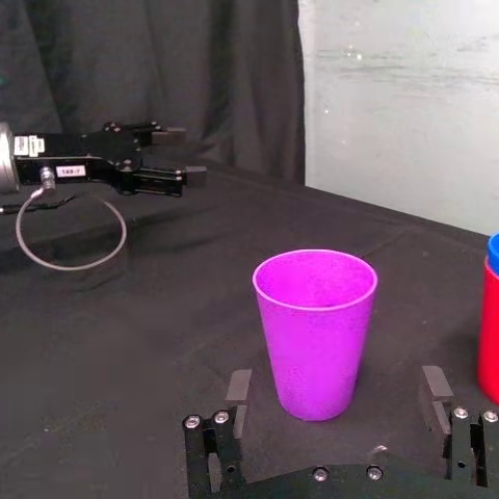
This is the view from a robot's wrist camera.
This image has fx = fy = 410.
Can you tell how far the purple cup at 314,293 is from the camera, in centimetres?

25.0 cm

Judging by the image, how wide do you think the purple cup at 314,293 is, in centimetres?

5.3 cm

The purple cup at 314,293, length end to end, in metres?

0.094 m

